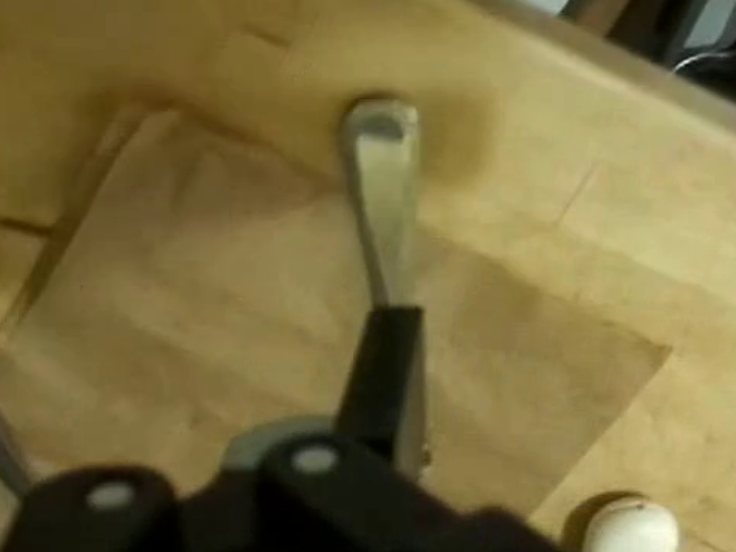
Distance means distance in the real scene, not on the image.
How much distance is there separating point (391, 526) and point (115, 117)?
20.4 cm

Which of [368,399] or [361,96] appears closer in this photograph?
[368,399]

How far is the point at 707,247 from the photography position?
30.8 centimetres

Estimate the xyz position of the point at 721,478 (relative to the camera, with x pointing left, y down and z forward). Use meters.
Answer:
(-0.114, 0.066, 0.360)

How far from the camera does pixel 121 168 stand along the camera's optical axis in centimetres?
29.4

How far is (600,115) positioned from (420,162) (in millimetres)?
48

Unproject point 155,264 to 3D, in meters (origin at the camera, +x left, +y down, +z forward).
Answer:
(0.055, -0.003, 0.311)

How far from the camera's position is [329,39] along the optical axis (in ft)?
0.902

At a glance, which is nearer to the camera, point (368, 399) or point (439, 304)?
point (368, 399)

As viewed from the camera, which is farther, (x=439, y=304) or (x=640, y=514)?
(x=640, y=514)

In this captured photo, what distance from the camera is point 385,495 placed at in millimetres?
110

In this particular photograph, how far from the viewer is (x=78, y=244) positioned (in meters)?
0.307

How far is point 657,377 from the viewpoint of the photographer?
336mm

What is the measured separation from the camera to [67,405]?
33.8 centimetres

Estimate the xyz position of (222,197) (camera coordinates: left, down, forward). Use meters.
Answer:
(0.037, -0.020, 0.299)

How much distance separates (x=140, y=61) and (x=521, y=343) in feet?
0.430

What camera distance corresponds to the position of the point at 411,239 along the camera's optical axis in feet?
1.004

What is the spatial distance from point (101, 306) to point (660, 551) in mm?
194

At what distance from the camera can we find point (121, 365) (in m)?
0.330

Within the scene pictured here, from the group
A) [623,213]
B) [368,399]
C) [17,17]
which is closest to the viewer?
[368,399]

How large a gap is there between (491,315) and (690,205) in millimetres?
64

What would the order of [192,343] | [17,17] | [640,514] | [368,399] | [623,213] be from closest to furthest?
[368,399]
[17,17]
[623,213]
[192,343]
[640,514]

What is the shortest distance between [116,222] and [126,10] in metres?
0.059
